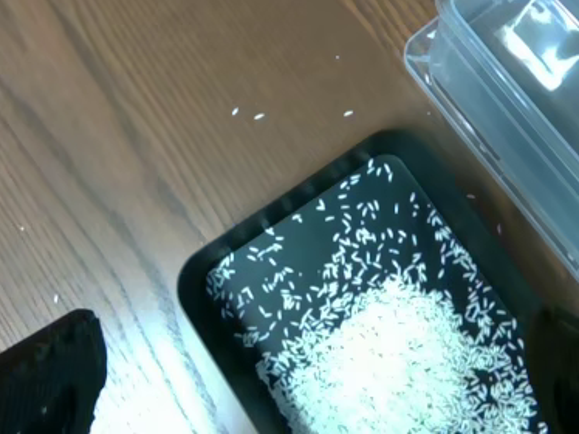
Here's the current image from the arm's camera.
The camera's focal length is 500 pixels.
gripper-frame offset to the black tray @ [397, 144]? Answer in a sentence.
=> The gripper should go 64 mm right, 84 mm down and 267 mm forward.
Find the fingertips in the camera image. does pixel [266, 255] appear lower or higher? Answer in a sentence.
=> In the camera image, pixel [266, 255] appears higher than the fingertips.
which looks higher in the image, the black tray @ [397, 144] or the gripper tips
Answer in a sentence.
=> The black tray @ [397, 144] is higher in the image.
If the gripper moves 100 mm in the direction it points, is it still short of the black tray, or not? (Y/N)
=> Y.
